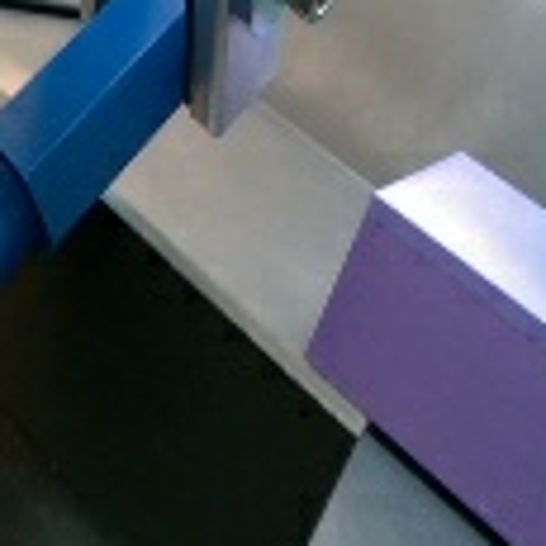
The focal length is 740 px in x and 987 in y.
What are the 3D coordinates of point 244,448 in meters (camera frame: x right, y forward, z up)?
(-0.005, 0.135, -0.023)

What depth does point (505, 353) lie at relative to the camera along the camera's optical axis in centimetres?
24.1

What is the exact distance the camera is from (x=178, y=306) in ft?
0.446

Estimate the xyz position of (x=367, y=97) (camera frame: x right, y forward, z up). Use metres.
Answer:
(0.067, 0.548, 0.095)

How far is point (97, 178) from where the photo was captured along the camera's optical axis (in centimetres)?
12.8

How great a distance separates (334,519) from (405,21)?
0.387 m

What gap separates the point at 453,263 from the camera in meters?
0.243

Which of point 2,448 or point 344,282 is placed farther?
point 344,282

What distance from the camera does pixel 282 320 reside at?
289mm

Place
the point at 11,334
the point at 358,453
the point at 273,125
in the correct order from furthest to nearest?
the point at 273,125 > the point at 358,453 > the point at 11,334

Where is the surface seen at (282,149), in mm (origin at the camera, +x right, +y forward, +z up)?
(5, 499, 62)

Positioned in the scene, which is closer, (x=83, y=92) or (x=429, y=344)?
(x=83, y=92)

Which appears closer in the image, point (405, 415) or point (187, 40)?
point (187, 40)

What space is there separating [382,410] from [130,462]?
0.130 meters

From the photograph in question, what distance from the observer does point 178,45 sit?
13.8 centimetres

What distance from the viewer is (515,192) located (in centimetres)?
43.6

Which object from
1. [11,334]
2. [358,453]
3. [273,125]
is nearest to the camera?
[11,334]

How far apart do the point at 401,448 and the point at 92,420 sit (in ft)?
0.474

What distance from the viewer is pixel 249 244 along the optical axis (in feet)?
1.089

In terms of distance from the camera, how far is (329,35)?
555 millimetres

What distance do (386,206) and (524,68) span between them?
1.039 ft
